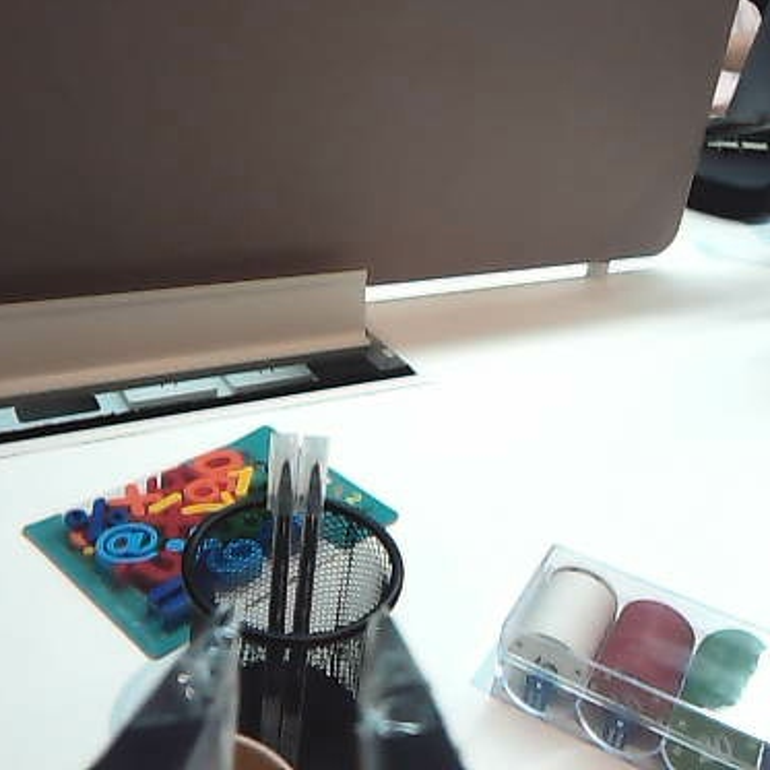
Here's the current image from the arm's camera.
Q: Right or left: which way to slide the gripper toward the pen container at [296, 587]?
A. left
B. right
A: A. left
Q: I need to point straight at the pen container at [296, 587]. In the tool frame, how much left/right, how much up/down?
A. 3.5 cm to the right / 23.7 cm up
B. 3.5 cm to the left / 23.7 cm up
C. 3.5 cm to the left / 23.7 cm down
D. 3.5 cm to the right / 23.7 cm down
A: C. 3.5 cm to the left / 23.7 cm down
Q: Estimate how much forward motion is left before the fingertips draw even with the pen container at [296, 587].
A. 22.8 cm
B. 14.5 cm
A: A. 22.8 cm
